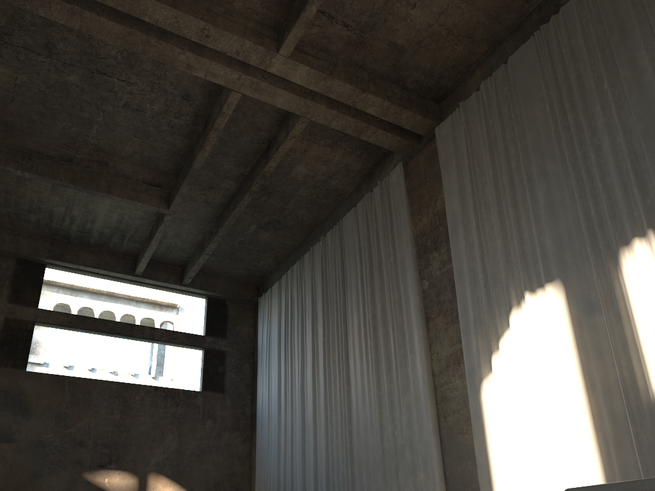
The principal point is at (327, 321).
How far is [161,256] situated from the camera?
55.0ft

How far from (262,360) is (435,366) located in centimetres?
777

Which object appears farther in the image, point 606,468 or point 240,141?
point 240,141

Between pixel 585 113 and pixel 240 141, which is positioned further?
pixel 240 141

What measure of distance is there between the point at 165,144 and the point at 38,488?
8.84 m

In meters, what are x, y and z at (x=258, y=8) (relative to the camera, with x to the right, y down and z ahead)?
(-1.14, -5.21, 9.35)

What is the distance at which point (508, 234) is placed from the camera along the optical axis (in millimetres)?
8969

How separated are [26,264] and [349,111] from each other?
10150 millimetres

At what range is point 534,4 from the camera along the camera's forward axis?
9429mm

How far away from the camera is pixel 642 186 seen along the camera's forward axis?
702cm

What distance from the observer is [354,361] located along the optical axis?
1228cm

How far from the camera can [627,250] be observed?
7077 millimetres

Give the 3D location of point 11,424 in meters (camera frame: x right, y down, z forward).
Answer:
(-7.85, 2.56, 13.94)

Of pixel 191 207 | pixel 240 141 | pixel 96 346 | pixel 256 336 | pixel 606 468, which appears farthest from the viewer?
pixel 96 346

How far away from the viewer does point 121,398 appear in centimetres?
1549

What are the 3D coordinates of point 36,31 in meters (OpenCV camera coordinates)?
(-4.99, -4.97, 9.63)

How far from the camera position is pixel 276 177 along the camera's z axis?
13.5 m

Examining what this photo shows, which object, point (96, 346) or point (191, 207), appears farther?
point (96, 346)

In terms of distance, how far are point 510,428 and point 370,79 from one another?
683 cm

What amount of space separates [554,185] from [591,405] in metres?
3.27

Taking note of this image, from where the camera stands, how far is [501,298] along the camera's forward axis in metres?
8.82

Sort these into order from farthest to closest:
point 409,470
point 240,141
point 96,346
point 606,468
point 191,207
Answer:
1. point 96,346
2. point 191,207
3. point 240,141
4. point 409,470
5. point 606,468

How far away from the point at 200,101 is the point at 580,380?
8686 mm
